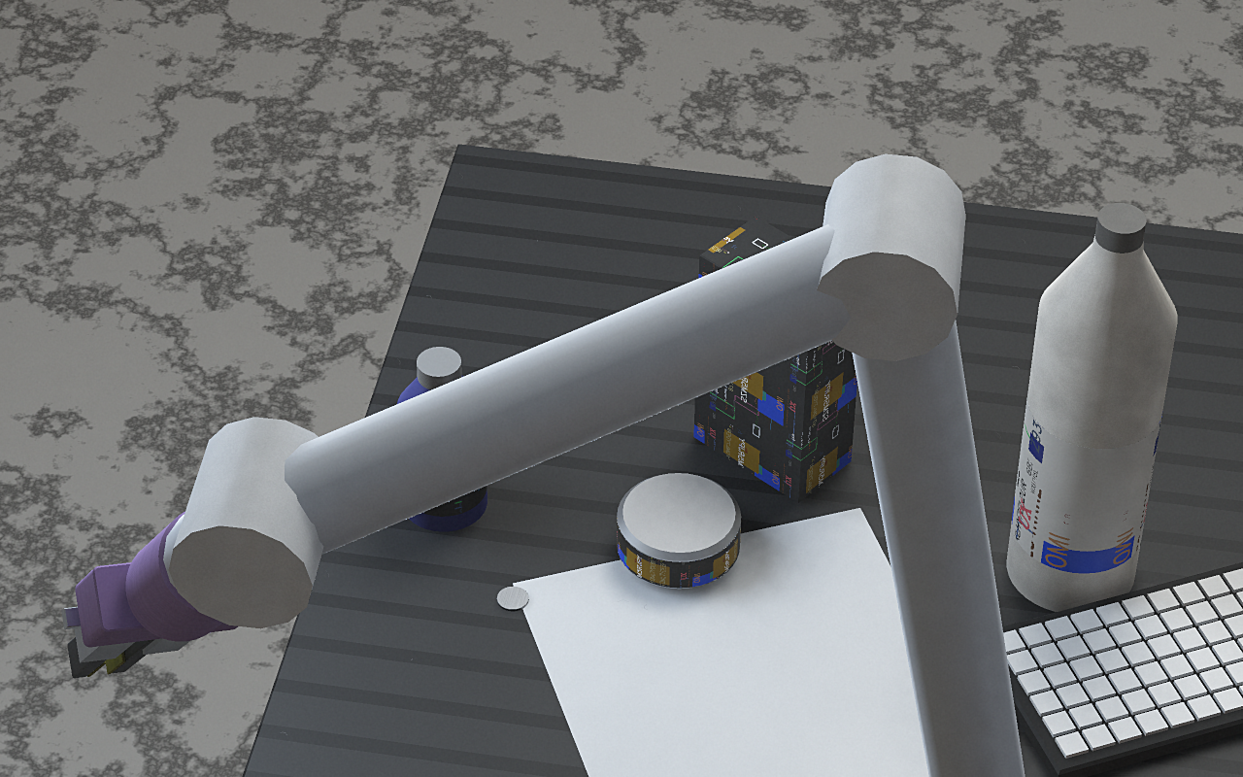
Q1. What distance is the coin at 513,598 from the camera at? I need it in meters.
A1. 2.17

Q2. What's the distance from my viewpoint to the bottle at 1091,421? I need it in meters.
A2. 2.04

Q3. how much deeper in the frame is the point at 1120,185 than the can at 678,530
I need it in meters.
A3. 1.77

Q4. Which lies at a shorter distance from the camera: the point at 651,598 or the point at 70,632?
A4. point at 651,598

Q5. camera to the point at 1241,729 distance pls
I need it in meters.
A5. 2.08

Q6. What's the depth of the point at 690,489 in this frame? I need it in meters.
A6. 2.20

